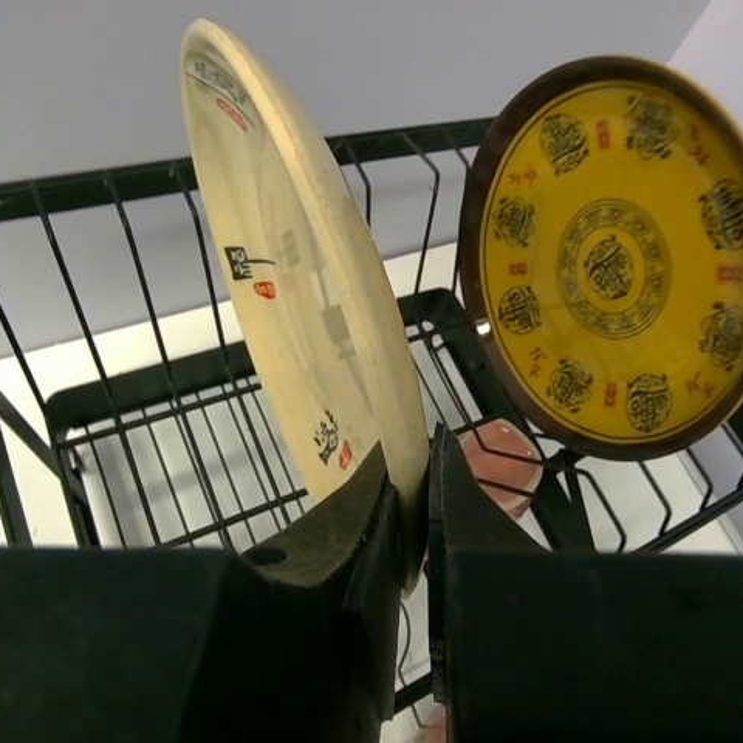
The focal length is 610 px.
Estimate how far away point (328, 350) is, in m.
0.201
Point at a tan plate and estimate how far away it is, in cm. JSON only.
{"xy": [310, 290], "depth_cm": 19.6}
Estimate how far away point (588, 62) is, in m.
0.212
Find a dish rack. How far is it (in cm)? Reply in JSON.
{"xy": [155, 449], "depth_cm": 40.7}
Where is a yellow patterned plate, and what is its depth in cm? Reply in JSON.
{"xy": [623, 243], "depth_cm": 23.2}
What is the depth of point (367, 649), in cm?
6.7
